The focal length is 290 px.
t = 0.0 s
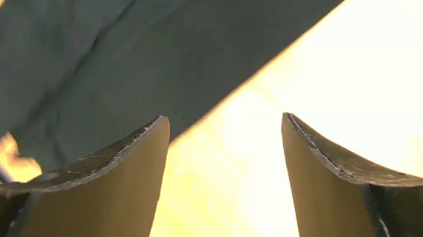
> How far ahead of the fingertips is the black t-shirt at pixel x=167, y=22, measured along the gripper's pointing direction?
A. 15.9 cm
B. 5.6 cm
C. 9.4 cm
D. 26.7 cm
A.
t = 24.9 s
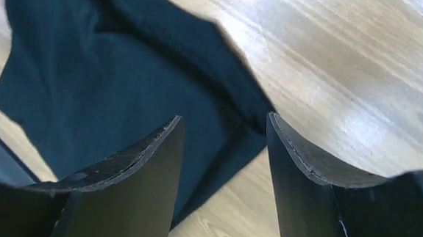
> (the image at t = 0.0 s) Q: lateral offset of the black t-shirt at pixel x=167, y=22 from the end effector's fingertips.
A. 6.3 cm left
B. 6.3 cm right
A.
